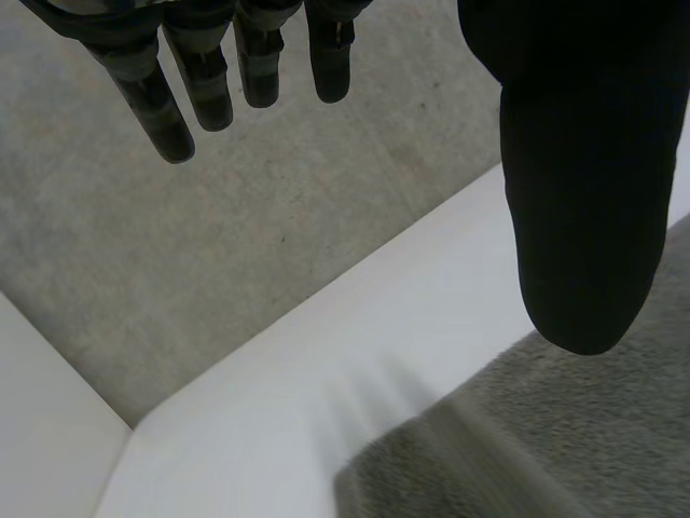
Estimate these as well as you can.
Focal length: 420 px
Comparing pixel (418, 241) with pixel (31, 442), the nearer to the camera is pixel (31, 442).
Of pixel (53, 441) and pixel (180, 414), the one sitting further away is pixel (180, 414).
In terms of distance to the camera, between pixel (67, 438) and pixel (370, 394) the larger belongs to pixel (67, 438).
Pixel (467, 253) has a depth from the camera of 21 in.
